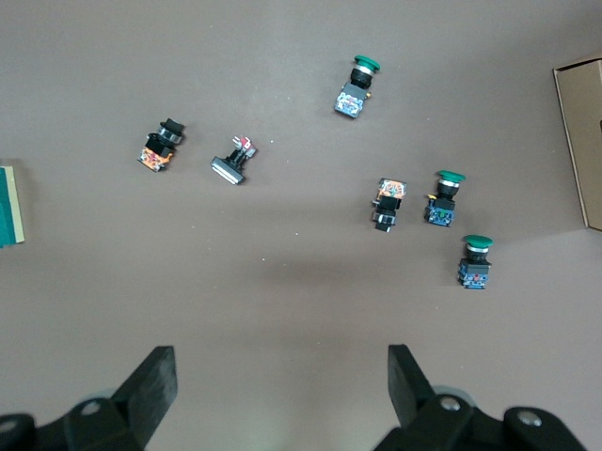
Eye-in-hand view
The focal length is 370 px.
The camera sees point (546,318) at a depth of 59.0 centimeters.
Point (178,260) sits 58.8 centimeters from the camera.
In camera coordinates, point (335,205) has a depth of 56.1 centimeters.
Relative to the camera, point (352,175) sits at a depth of 55.0 centimeters.
The camera sees point (115,318) at a depth of 61.4 centimeters.
The range from the camera to point (219,259) is 58.6 centimeters.
The distance from the camera to point (58,393) comes out to 65.0 centimeters.
